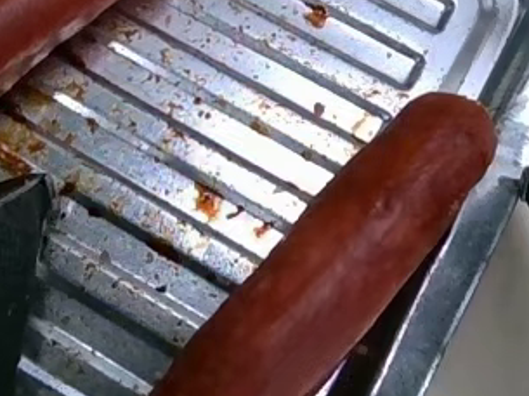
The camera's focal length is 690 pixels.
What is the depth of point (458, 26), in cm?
12.1
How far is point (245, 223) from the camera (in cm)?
10.7
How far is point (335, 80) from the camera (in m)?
0.116
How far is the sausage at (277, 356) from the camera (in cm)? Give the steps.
True span: about 1.6 cm
Edges: (220, 307), (317, 391)
Span in pixels = sqrt((317 - 220)^2 + (391 - 307)^2) = 128 px
Depth = focal length * true span / span in pixels = 690 * 1.6 / 128 = 8.6 cm
